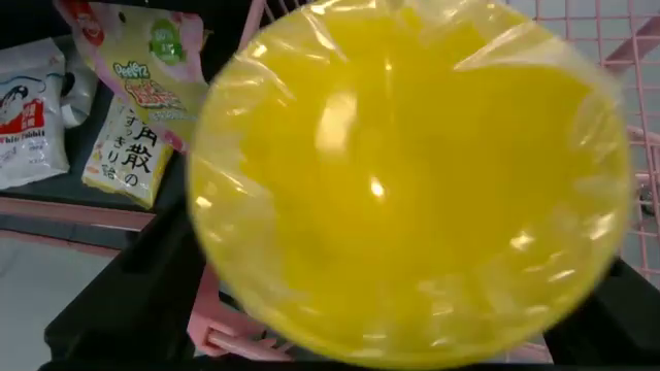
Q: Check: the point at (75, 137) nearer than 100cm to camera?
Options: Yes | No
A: Yes
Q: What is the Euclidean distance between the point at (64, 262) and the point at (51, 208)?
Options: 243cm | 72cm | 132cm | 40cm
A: 72cm
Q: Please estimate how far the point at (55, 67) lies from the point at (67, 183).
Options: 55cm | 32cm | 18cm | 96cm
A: 18cm
